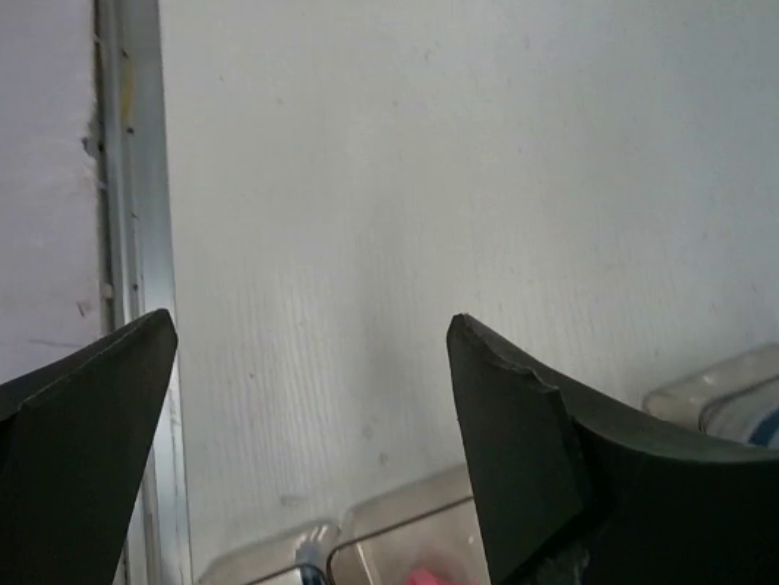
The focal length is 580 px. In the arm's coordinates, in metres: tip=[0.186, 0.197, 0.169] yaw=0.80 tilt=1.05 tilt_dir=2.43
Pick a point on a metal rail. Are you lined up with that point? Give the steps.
Metal rail: pixel (129, 197)
Going straight down, the gripper lands at: (353, 345)
Gap right in the picture: about -0.132 m
Gap up in the picture: about 0.085 m
Picture right, in the arm's axes = (cos(yaw), sin(yaw)) = (cos(0.80), sin(0.80)) = (0.697, 0.717)
Picture up, in the arm's axes = (-sin(yaw), cos(yaw)) = (-0.717, 0.697)
Move = gap right * picture right + gap up * picture up = -0.132 * (0.697, 0.717) + 0.085 * (-0.717, 0.697) = (-0.153, -0.035) m
Target = tip + move = (0.186, 0.197) + (-0.153, -0.035) = (0.033, 0.162) m
Length of the move = sqrt((-0.153)^2 + (-0.035)^2) = 0.157 m
Lined up (within 0.02 m)? 0.157 >= 0.02, so no
